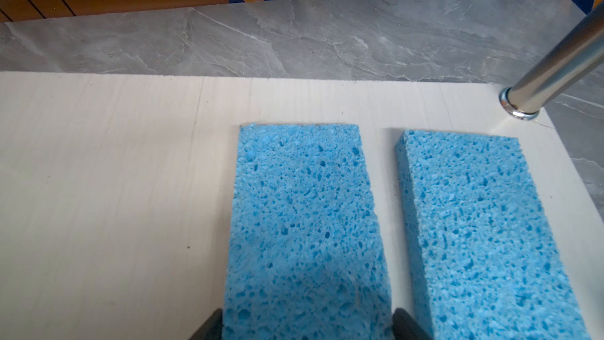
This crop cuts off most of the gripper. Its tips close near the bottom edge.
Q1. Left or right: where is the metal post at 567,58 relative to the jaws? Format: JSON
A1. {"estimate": "right"}

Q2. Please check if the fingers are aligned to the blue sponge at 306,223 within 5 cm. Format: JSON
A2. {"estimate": true}

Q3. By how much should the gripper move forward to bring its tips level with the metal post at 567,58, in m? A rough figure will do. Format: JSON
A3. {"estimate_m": 0.10}

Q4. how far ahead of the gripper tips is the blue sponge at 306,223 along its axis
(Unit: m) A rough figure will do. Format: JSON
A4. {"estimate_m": 0.04}

